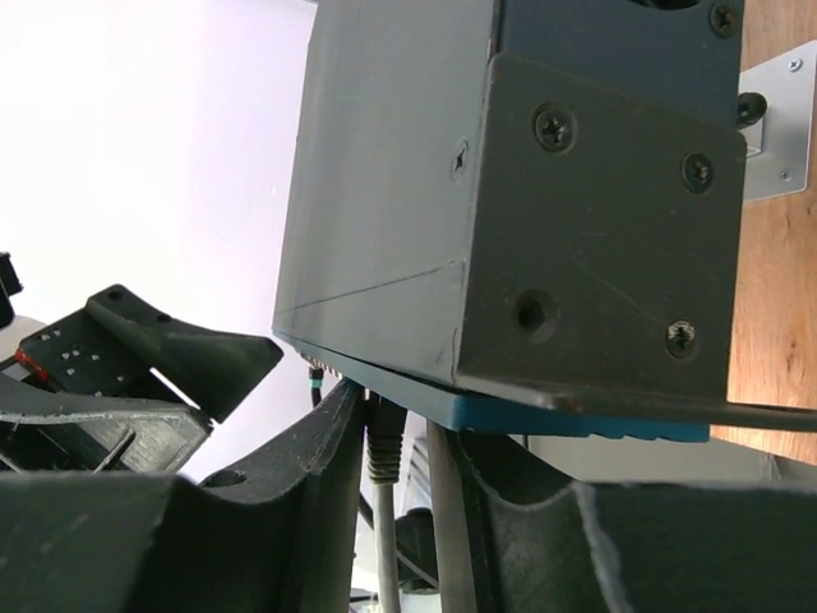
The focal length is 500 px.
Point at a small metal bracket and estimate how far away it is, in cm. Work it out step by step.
Location: (779, 141)
Endpoints: (778, 56), (778, 196)
Apparent size = 196 - 56 = 140 px
Real size ≈ 10.0 cm
Distance from the camera = focal length * real size / apparent size = 500 * 10.0 / 140 = 35.7 cm
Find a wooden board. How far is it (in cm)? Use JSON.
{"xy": [772, 369], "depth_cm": 32.7}
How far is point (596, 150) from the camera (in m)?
0.064
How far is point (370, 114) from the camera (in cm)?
13.5
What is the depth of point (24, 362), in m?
0.249
